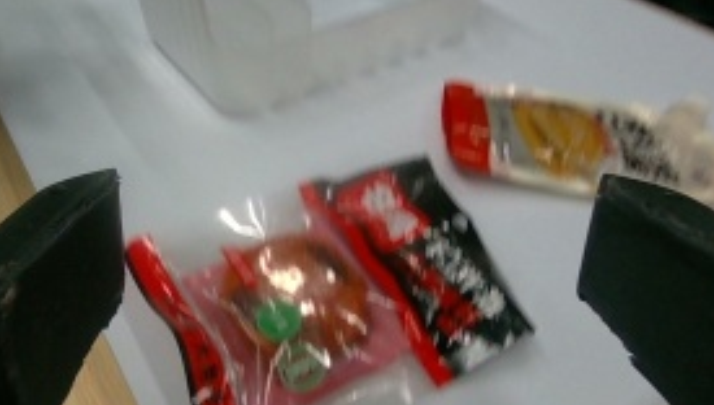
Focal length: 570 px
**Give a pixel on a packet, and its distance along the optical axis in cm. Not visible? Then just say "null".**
331,294, 22.8 cm

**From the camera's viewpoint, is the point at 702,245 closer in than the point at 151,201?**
Yes.

